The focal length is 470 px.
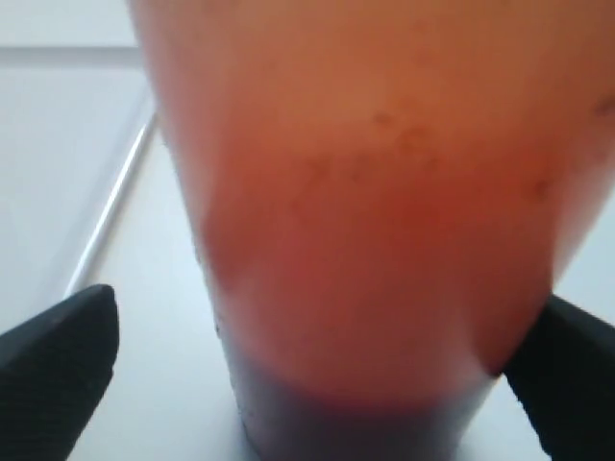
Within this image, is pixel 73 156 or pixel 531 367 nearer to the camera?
pixel 531 367

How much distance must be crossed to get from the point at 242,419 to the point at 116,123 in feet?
0.579

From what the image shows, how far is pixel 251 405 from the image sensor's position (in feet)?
0.360

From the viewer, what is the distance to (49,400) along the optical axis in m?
0.081

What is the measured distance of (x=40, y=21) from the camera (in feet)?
1.103

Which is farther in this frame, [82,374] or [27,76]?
[27,76]

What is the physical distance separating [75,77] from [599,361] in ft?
0.967

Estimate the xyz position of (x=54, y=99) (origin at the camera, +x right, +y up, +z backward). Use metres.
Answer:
(-0.140, 0.061, -0.267)

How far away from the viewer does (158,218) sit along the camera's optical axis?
0.205m

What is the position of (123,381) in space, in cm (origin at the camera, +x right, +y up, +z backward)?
(-5.9, -5.6, -15.5)

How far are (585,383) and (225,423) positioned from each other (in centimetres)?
10.4

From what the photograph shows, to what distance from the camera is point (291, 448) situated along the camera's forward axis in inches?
4.32

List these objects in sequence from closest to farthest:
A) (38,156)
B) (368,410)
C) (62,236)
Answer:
(368,410)
(62,236)
(38,156)

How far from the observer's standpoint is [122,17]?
344 millimetres

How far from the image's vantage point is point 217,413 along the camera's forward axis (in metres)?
0.149

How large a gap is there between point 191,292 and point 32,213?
84 mm

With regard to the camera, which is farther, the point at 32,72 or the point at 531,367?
the point at 32,72

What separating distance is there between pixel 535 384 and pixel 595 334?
1.8 cm

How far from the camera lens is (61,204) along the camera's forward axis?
0.687 ft

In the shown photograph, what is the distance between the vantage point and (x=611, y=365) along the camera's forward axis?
0.075 metres

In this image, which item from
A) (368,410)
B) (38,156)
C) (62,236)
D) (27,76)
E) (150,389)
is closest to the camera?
(368,410)

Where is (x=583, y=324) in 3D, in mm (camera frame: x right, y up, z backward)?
(48, -20, -83)
